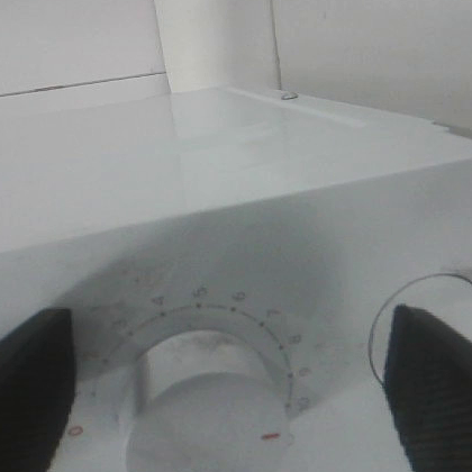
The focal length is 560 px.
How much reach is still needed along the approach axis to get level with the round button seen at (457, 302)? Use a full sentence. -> Looking down the gripper's axis, the fingertips are behind the round button seen at (457, 302) by 0.9 inches.
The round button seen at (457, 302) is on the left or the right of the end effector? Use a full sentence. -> With the gripper as reference, the round button seen at (457, 302) sits to the right.
